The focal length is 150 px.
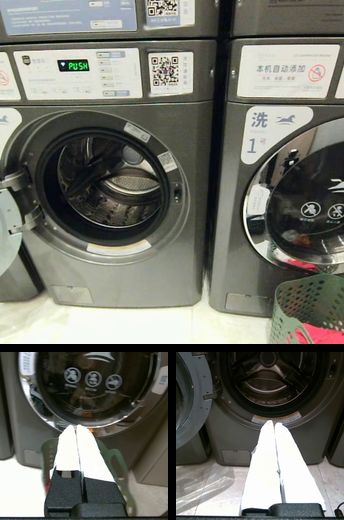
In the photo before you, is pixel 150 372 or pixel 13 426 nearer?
pixel 150 372

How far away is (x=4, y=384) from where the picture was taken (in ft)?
1.97

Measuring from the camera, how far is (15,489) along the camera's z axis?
2.397ft

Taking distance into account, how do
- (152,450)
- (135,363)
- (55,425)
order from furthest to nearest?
(152,450) > (55,425) > (135,363)

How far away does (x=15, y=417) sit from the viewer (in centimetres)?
63.9

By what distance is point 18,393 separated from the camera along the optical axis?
0.56m

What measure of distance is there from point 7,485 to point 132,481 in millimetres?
714

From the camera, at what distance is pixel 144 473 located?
0.90 metres

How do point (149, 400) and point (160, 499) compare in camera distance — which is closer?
point (149, 400)

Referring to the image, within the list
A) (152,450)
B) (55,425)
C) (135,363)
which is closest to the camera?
(135,363)

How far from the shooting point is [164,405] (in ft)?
2.10

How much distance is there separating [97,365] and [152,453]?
1.795 feet

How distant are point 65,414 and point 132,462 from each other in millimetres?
471

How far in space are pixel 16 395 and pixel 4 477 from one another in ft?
1.53

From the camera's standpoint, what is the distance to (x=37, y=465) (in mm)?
835

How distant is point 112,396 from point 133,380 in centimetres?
8.6

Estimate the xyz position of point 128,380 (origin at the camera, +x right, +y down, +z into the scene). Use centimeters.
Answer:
(15.7, -19.9, 56.2)

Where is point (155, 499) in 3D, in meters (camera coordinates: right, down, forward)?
(0.383, 0.346, 0.873)

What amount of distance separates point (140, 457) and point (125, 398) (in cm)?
43.3

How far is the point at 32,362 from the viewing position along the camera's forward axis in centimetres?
48.3

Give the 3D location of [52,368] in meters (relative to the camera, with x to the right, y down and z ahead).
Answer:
(-0.110, -0.234, 0.511)

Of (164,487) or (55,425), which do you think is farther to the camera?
(164,487)

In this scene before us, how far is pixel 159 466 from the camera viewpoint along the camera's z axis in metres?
0.84
